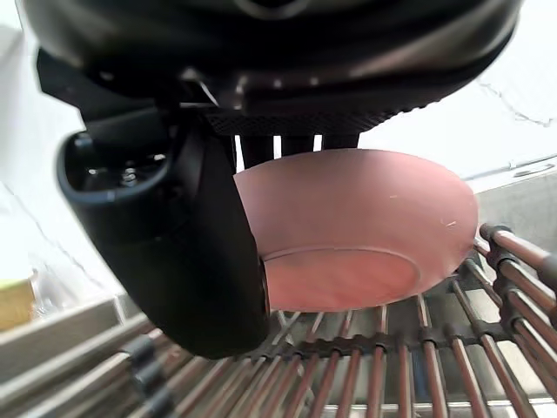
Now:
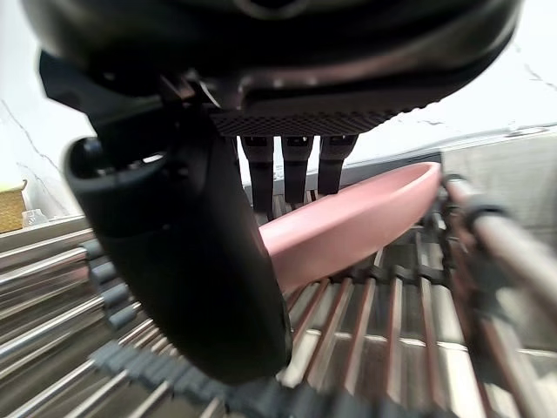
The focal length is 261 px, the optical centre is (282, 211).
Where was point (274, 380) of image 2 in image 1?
out of view
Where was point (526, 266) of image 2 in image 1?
out of view
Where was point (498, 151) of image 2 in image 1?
[514, 191]
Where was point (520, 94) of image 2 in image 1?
[513, 131]
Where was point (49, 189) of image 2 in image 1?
[58, 277]
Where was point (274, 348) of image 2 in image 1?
on the gripper
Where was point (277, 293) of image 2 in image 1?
on the gripper
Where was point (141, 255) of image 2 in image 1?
on the gripper
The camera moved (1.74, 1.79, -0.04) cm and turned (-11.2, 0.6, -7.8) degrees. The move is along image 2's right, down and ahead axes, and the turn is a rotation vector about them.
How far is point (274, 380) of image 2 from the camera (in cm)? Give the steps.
Same point in image 1: out of view, so can't triangulate
Depth by eye ≈ 11.6 cm
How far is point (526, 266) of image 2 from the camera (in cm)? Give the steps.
Same point in image 1: out of view, so can't triangulate
Depth by eye ≈ 7.0 cm
